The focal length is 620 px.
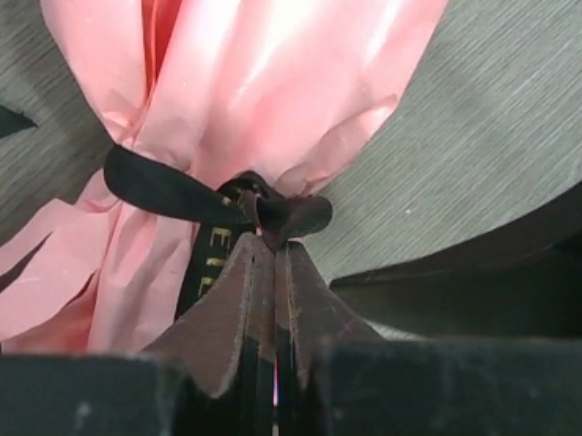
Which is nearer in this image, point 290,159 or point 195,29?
point 195,29

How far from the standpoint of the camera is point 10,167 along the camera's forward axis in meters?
0.23

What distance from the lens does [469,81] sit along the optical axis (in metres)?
0.29

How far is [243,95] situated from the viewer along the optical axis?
0.656ft

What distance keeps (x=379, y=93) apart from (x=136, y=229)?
96 mm

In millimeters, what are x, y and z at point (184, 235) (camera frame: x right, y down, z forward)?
(-34, 5, 200)

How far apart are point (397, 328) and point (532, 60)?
0.16m

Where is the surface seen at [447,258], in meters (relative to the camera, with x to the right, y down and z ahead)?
(0.047, 0.012, 0.186)

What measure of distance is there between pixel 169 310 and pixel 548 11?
22.7 cm

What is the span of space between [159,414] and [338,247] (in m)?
0.26

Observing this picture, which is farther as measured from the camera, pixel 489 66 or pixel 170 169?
pixel 489 66

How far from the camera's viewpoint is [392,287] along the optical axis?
197 millimetres

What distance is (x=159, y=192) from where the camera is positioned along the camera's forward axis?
19.4 centimetres

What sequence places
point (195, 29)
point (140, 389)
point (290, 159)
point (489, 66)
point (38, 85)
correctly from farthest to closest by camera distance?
point (489, 66), point (38, 85), point (290, 159), point (195, 29), point (140, 389)

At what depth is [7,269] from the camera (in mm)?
217

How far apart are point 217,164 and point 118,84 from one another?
0.04 metres

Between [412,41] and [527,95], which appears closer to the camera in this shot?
[412,41]

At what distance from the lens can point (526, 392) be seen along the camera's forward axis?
1.33 inches

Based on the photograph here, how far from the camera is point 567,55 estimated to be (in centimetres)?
30.0

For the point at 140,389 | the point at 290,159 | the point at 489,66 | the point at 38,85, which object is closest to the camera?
the point at 140,389

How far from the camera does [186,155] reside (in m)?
0.20

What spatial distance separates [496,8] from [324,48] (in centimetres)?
12.3

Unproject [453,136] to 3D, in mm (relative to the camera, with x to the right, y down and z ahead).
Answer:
(77, -39, 292)
